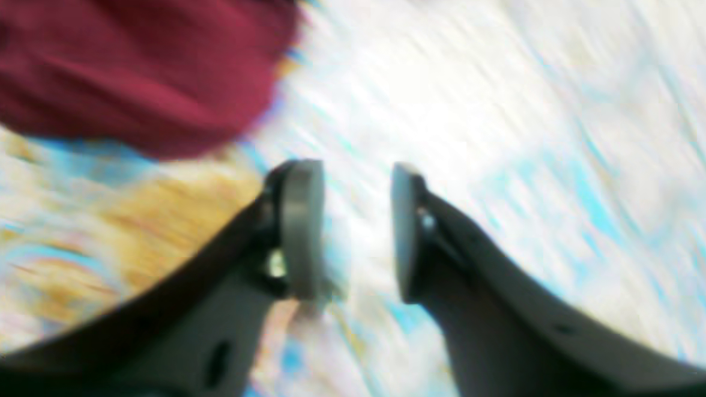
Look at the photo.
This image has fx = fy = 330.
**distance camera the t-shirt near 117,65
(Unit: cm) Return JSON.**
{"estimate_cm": 16.6}

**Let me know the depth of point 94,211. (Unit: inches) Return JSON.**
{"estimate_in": 6.8}

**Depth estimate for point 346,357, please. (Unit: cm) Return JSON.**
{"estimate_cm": 18.1}

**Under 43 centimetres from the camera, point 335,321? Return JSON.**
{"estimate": true}

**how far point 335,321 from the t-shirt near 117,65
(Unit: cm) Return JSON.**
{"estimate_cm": 17.5}

